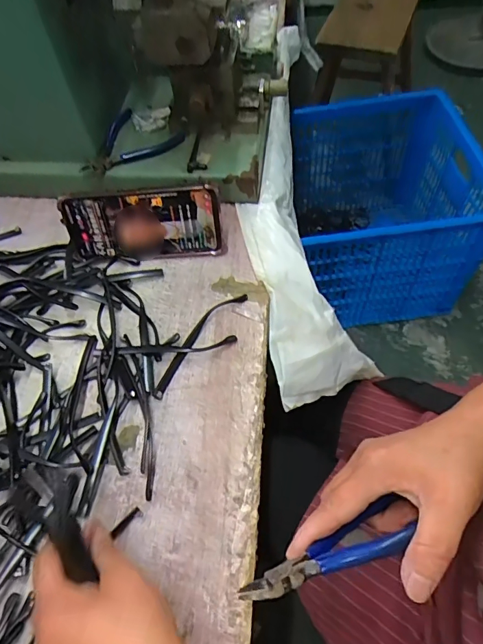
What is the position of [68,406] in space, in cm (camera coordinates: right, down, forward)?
(-15.5, 7.5, 39.4)

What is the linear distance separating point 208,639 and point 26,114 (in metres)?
0.53

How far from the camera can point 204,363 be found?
1.382ft

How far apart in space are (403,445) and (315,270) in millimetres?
812

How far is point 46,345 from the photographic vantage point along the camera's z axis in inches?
17.38

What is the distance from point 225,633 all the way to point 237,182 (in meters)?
0.43

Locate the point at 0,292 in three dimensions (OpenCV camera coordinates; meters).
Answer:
(-0.254, -0.031, 0.462)

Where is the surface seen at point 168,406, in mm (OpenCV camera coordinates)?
(-67, 77, 400)

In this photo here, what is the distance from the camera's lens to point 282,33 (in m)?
0.76

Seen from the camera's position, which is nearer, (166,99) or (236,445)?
(236,445)

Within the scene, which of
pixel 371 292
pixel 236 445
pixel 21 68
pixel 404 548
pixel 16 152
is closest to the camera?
pixel 404 548

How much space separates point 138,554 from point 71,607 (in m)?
0.10

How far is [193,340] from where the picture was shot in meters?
0.43

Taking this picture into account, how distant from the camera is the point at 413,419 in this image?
0.49m

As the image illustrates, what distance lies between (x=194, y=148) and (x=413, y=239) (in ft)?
2.10

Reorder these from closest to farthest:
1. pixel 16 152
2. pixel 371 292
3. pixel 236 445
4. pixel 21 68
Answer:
1. pixel 236 445
2. pixel 21 68
3. pixel 16 152
4. pixel 371 292

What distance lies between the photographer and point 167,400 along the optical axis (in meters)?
0.40

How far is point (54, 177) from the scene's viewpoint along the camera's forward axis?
0.53m

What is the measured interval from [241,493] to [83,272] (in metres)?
0.29

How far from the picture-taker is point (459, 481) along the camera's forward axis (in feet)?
0.80

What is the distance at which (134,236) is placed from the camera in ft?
1.55

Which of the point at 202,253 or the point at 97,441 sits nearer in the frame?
the point at 97,441

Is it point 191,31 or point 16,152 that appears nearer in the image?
point 191,31
